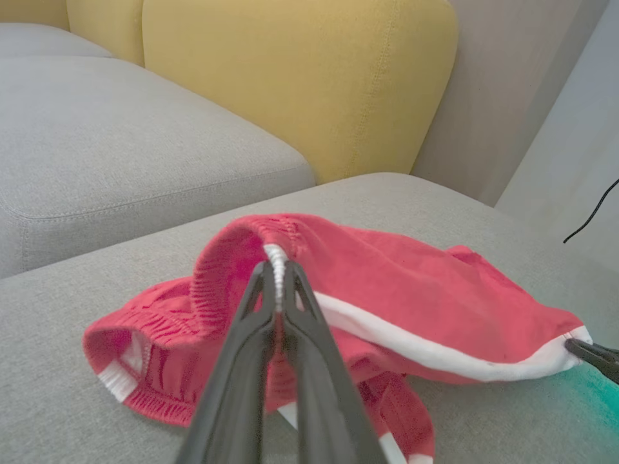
Along the camera's viewing axis, pixel (519, 258) is 412mm out.
Of the pair pixel (173, 127) and pixel (494, 70), the one farther out is pixel (494, 70).
The camera's distance to pixel (128, 390) comes out to 161mm.
